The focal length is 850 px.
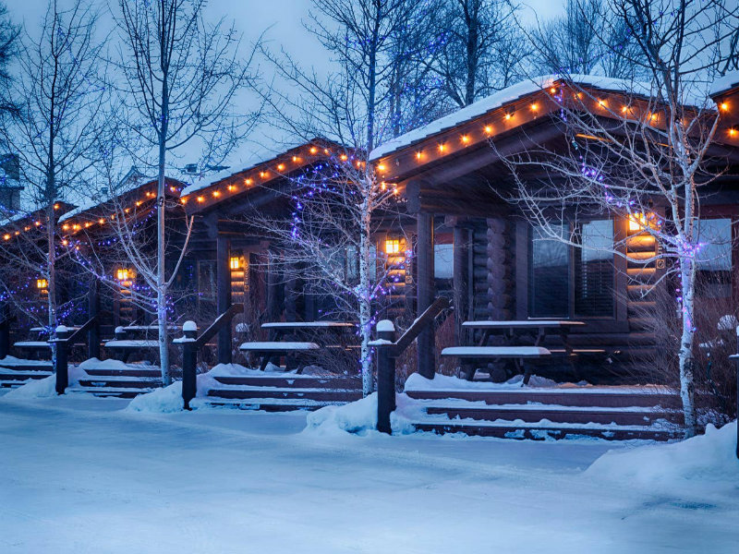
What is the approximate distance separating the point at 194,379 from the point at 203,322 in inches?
247

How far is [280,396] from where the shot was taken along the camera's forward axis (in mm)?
13766

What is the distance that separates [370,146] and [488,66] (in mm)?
14740

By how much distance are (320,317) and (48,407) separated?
6.41 meters

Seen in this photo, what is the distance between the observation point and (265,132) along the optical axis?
15.5 m

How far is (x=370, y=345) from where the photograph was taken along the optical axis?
1114 cm

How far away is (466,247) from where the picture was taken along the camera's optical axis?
16.9 meters

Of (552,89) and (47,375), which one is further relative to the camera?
(47,375)

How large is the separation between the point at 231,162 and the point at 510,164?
28.9ft

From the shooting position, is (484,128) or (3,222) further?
(3,222)

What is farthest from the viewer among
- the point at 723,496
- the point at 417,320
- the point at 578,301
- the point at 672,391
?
the point at 578,301

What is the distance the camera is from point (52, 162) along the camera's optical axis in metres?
18.3

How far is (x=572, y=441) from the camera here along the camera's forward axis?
999 centimetres

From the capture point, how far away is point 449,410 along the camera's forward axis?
1110cm

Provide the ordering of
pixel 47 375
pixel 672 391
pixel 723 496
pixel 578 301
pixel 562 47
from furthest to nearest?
pixel 562 47 → pixel 47 375 → pixel 578 301 → pixel 672 391 → pixel 723 496

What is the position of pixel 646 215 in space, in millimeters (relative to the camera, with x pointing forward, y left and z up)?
(9727, -3179, 706)

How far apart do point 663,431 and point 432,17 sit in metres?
13.7

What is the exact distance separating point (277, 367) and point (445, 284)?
4.46 m

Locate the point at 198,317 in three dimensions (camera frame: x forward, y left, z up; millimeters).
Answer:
(19766, 4002, -938)

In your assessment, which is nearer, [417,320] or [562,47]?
[417,320]

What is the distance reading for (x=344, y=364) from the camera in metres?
13.8

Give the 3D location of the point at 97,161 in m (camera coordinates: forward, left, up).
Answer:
(18.05, 5.80, 2.47)

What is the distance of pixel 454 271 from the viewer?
16.3 meters
